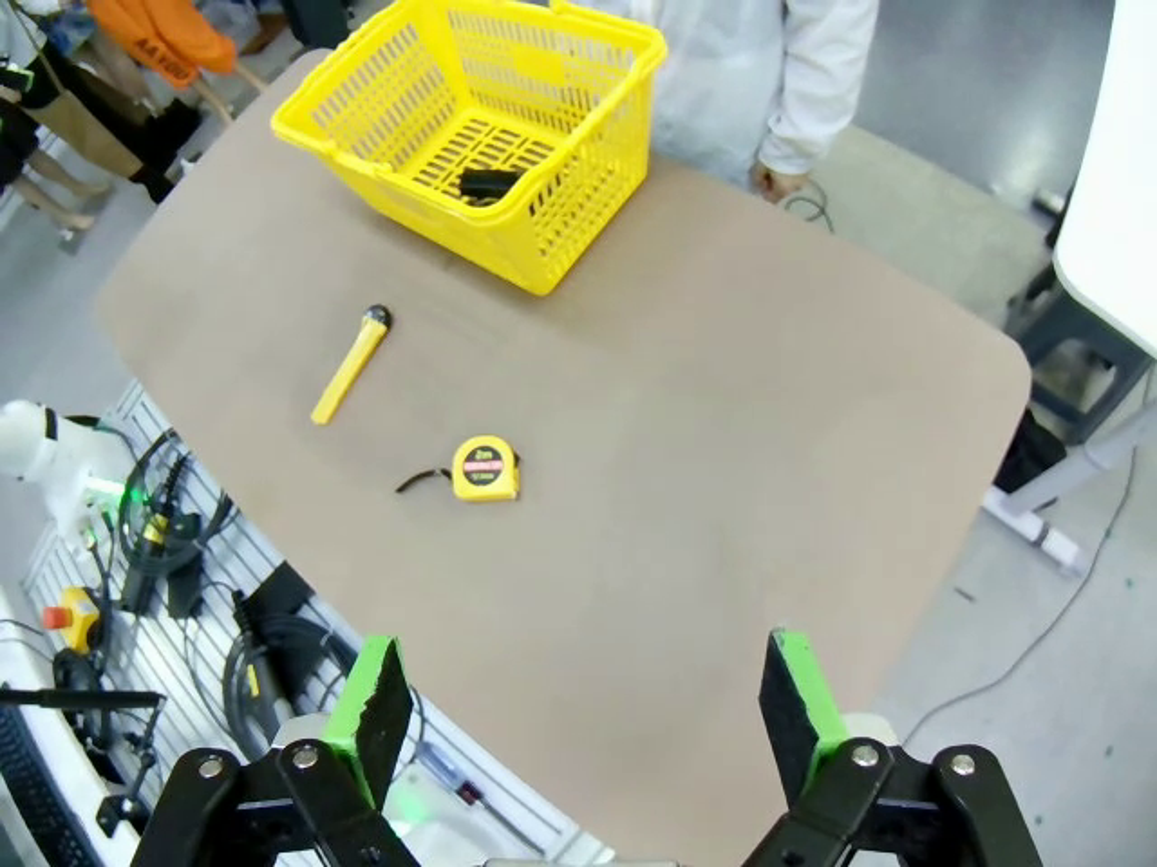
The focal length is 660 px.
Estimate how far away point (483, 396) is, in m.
0.637
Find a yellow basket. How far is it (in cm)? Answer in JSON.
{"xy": [443, 89], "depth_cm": 72.2}
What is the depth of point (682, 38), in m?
0.670
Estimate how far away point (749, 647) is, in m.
0.515
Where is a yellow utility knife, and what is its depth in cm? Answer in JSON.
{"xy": [375, 324], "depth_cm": 67.5}
